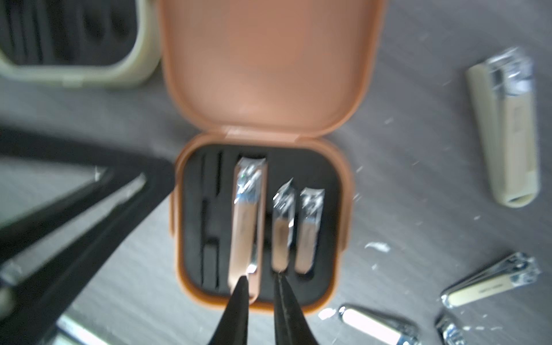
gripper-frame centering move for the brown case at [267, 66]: left: 2 mm, then up: 89 mm
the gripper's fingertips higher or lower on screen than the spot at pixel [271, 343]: higher
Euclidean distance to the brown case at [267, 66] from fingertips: 101 mm
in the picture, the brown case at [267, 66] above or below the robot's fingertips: above
